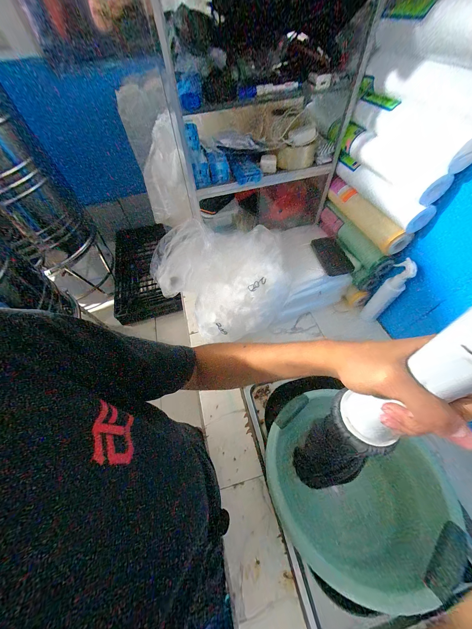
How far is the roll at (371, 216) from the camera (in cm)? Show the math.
Opposite edges: (328, 190), (404, 248)
True size ≈ 25.6 cm
Size in pixels = √((404 − 328)² + (248 − 190)²) = 96 px
Focal length ≈ 210 px
Distance from the camera = focal length × true size ÷ size in pixels = 210 × 25.6 ÷ 96 = 56.0 cm
